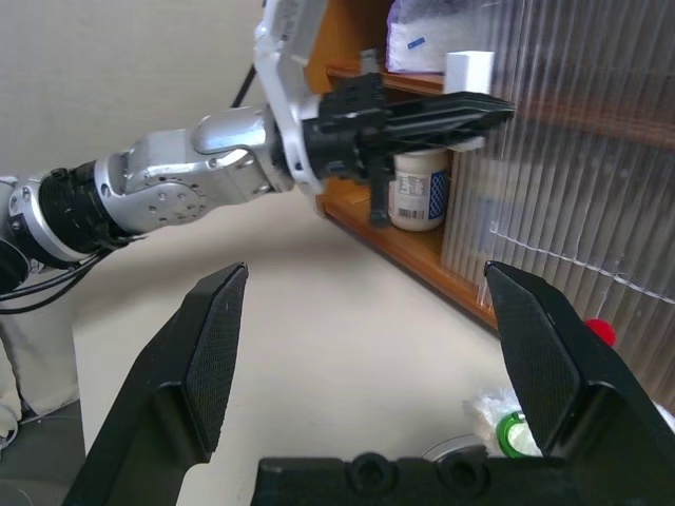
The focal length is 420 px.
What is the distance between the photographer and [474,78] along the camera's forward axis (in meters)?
0.226

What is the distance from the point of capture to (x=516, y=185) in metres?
0.243

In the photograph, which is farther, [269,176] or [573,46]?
[269,176]

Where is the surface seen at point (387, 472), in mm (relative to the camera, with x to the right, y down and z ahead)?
(8, 32, 60)

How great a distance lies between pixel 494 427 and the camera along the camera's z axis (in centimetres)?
15.8

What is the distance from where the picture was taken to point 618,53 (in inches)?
7.05

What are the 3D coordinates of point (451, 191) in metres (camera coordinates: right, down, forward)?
(0.086, -0.045, 0.299)

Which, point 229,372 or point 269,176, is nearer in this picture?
point 229,372

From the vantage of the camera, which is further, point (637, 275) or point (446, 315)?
point (446, 315)

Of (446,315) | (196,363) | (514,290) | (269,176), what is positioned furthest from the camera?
(446,315)

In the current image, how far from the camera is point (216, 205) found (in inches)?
10.96

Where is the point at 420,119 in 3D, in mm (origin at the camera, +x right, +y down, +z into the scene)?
(47, -71, 221)

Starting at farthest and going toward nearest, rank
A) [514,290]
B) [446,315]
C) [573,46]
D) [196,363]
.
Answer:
[446,315]
[573,46]
[514,290]
[196,363]

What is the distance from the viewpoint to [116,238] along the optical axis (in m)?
0.287

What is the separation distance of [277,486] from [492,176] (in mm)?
238

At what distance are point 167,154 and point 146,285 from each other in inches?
7.05

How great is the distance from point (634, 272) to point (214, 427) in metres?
0.214

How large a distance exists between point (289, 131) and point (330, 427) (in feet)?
0.591

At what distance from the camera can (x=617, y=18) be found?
6.91 inches

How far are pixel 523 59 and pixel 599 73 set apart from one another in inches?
1.53

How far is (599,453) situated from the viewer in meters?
0.068

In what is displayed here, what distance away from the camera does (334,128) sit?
222mm

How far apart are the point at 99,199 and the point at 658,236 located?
310mm
